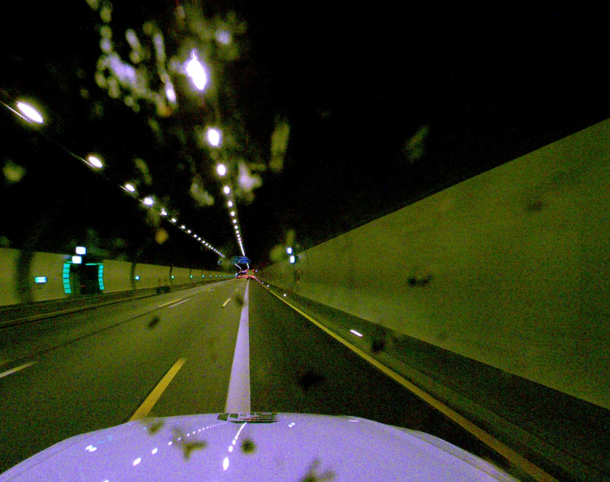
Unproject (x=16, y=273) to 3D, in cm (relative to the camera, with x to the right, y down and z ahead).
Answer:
(-1610, 172, 1810)

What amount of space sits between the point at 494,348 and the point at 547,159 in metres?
2.68

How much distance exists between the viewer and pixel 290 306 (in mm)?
17798

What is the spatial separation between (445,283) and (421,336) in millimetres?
1230

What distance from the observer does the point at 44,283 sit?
2061 centimetres

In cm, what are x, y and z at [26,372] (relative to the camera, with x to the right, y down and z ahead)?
(-442, 204, 504)

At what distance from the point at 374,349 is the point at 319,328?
129 inches

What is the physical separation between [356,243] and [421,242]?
477cm

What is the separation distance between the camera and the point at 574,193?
16.6ft

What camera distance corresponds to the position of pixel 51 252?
21161 mm

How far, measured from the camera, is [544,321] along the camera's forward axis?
532 centimetres

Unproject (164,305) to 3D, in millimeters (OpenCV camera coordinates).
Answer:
(-7419, 3310, 18169)

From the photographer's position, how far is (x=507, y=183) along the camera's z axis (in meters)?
6.07

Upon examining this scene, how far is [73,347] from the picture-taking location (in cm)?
707

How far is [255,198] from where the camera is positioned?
25424mm

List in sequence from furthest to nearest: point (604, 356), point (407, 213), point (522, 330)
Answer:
point (407, 213)
point (522, 330)
point (604, 356)

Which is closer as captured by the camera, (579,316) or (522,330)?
(579,316)

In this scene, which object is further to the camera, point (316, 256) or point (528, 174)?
point (316, 256)

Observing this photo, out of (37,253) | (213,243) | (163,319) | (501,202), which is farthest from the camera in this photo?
(213,243)

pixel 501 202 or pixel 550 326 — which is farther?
pixel 501 202

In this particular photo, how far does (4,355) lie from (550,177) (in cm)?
925

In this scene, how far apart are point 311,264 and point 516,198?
17378 millimetres

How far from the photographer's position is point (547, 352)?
5.11m
